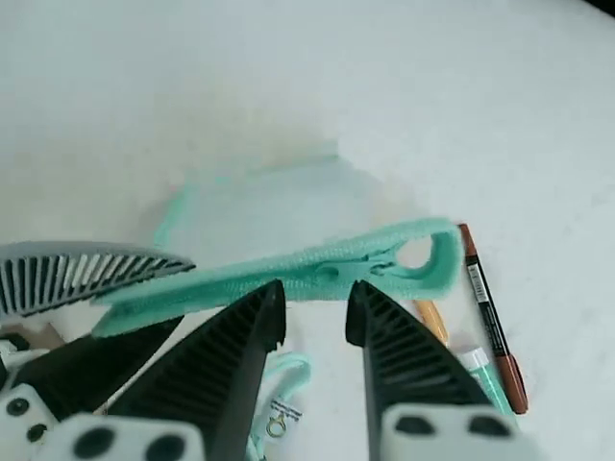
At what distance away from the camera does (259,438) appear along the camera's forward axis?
0.30m

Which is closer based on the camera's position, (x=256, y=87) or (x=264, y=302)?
(x=264, y=302)

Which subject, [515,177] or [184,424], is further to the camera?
[515,177]

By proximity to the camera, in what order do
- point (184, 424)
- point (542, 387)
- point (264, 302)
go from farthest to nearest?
1. point (542, 387)
2. point (264, 302)
3. point (184, 424)

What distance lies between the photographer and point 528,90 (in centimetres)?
35.8

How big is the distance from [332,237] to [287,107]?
11.5 cm

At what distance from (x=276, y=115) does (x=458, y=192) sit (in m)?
0.16

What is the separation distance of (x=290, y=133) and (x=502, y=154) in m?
0.17

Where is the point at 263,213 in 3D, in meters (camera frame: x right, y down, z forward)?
(-0.041, -0.013, 0.335)

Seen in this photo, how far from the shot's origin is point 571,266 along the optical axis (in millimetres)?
332

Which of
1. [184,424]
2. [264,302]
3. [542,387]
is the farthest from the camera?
[542,387]

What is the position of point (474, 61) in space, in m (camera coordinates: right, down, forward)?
(0.132, -0.141, 0.363)

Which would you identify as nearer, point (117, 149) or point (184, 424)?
point (184, 424)

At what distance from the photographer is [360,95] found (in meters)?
0.36

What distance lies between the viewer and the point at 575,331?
322 millimetres

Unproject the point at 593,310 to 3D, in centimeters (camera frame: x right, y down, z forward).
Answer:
(20.7, 6.0, 32.5)

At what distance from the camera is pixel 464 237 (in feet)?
1.09

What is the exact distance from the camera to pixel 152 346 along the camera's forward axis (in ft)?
0.60

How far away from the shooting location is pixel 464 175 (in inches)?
13.54

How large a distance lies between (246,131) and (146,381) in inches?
10.98

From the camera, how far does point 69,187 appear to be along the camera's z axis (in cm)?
33.8

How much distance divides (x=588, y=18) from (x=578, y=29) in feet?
0.05

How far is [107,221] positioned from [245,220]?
105 mm
